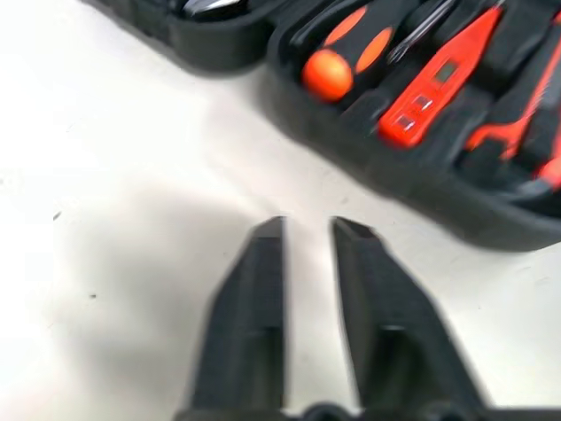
Say how much deeper the spot at pixel (69, 203) sits than the spot at pixel (102, 361). 0.022m more distance.
Is the separation between the spot at pixel (182, 252) and the camera under 0.2m? yes
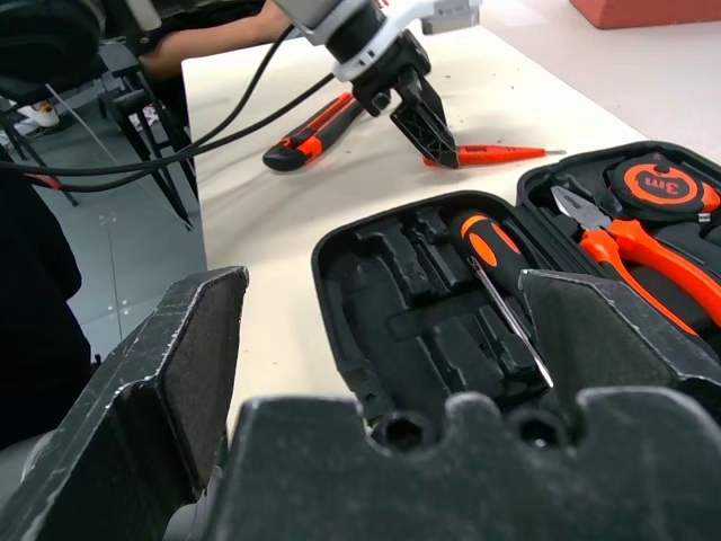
Say how much deeper the spot at pixel (313, 123) sits than the spot at pixel (362, 365). 0.189m more distance.
Is the separation between the spot at pixel (350, 440) and the camera under 0.03m? no
